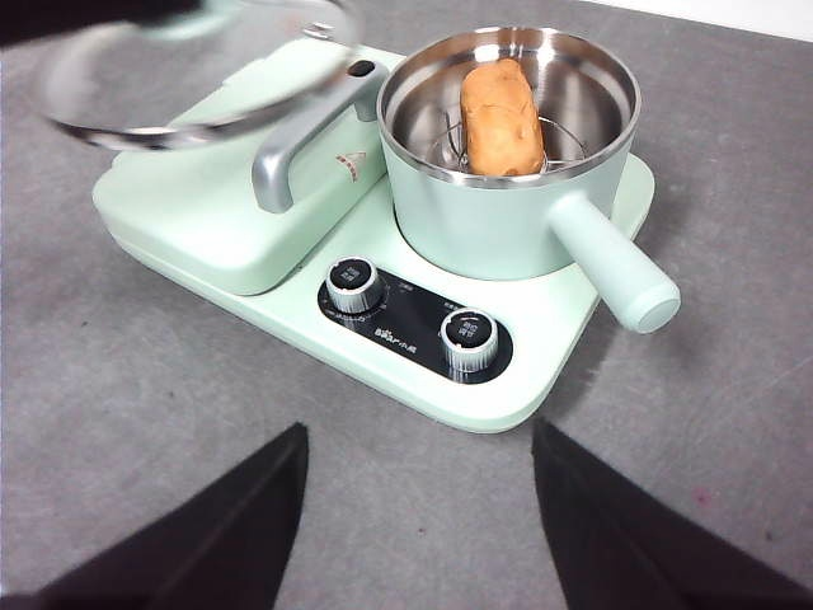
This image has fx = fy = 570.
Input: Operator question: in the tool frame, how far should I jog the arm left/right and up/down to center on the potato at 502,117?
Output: right 5.2 cm, up 5.1 cm
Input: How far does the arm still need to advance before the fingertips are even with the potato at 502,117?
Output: 26.1 cm
